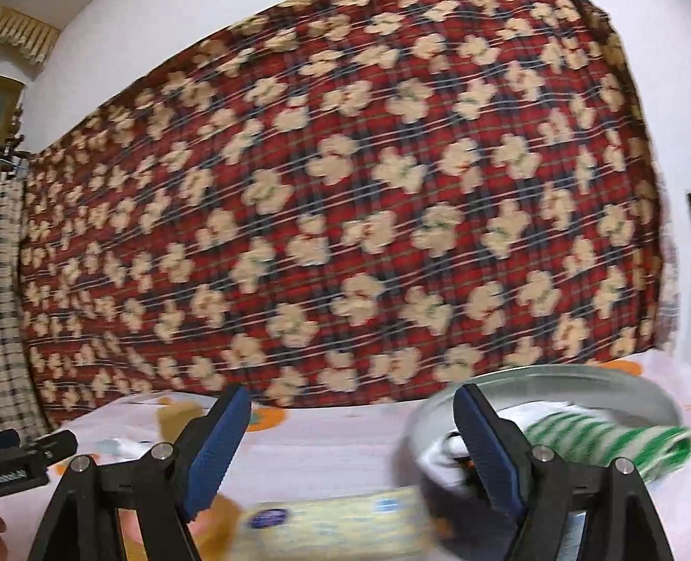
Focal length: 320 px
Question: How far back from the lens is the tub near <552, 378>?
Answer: Around 0.325 meters

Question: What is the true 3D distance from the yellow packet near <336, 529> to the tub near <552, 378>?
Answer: Around 0.325 meters

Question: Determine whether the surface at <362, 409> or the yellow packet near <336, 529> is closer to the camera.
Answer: The yellow packet near <336, 529>

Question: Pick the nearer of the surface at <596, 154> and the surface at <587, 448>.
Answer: The surface at <587, 448>

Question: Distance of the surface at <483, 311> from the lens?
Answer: Around 0.434 meters

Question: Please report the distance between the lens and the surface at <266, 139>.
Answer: Around 0.456 meters

